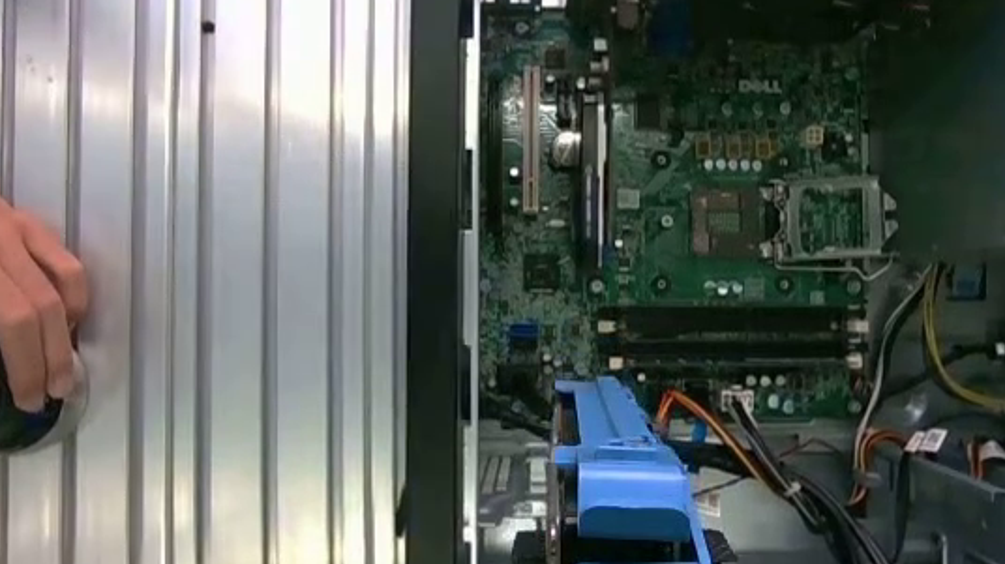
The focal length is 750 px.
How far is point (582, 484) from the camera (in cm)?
12.1
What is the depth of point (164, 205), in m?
0.451
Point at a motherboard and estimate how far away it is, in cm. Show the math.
Position in the image: (685, 205)
Opposite edges: (661, 391), (688, 55)
Size in the image = √((688 - 661)² + (391 - 55)²) = 337 px
True size ≈ 20.4 cm
Distance = focal length × true size / size in the image = 750 × 20.4 / 337 = 45.4 cm
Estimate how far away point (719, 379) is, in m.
0.435
